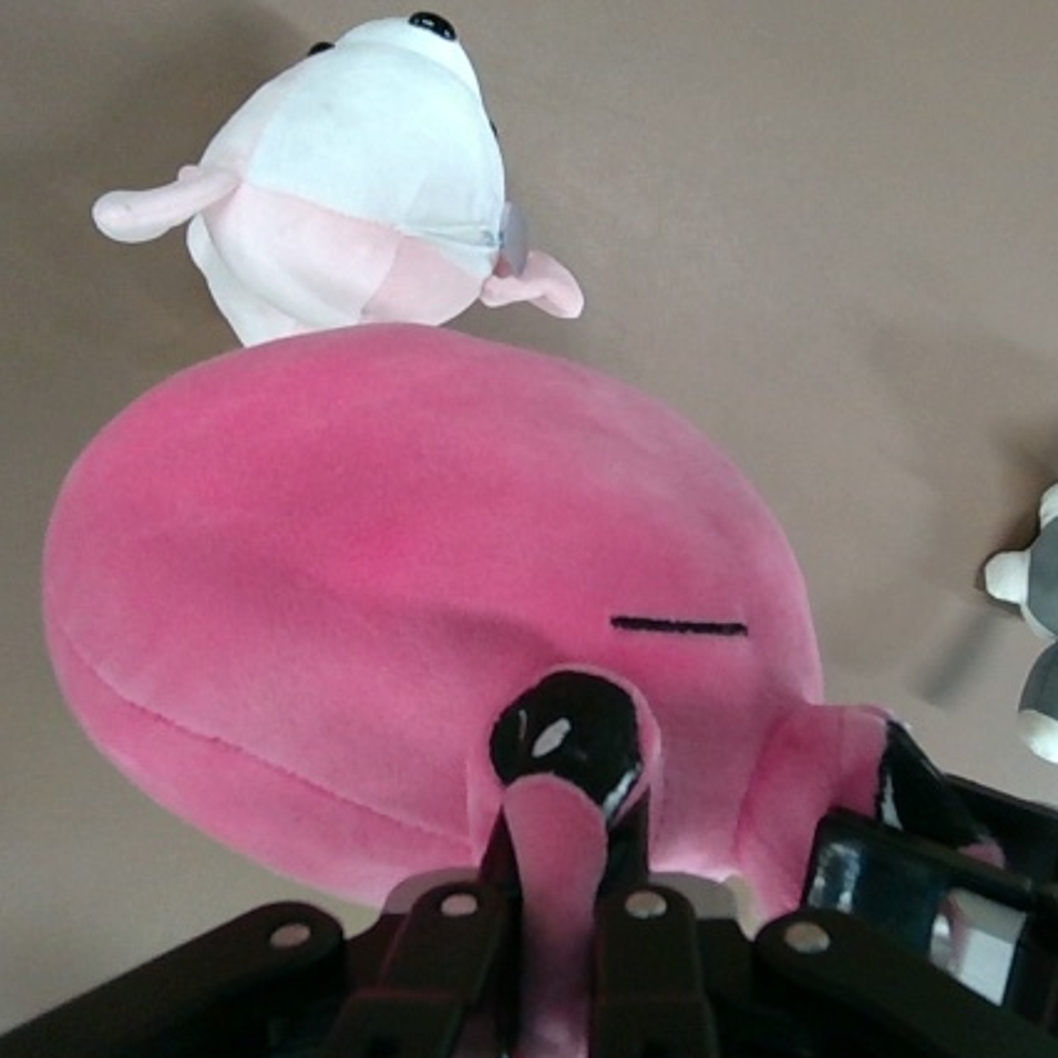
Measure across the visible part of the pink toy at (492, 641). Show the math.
True span ≈ 12.4 cm
Edges: (227, 842), (731, 462)
Apparent span = √((731 - 227)² + (842 - 462)²) = 631 px
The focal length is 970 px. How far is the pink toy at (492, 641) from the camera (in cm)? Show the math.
Distance = focal length · true span / apparent span = 970 · 12.4 / 631 = 19.1 cm
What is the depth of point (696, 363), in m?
0.567
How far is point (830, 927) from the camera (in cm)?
11.0
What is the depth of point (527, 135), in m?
0.477
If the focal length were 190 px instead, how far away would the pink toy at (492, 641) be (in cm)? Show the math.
Distance = focal length · true span / apparent span = 190 · 12.4 / 631 = 3.7 cm
